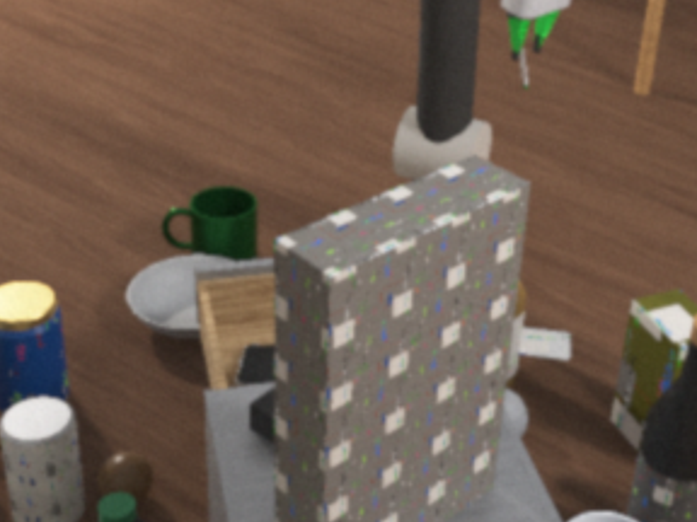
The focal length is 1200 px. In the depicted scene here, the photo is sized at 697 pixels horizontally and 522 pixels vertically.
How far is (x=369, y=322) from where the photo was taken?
0.80 meters

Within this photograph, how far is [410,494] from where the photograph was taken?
3.055 ft

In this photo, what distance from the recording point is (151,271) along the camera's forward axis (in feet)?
5.01

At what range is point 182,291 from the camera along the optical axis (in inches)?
60.73

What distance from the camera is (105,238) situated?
5.433 ft

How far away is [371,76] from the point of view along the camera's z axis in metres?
2.12

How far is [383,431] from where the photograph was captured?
86.7cm

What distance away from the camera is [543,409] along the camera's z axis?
1.37 m

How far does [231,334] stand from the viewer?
4.352ft
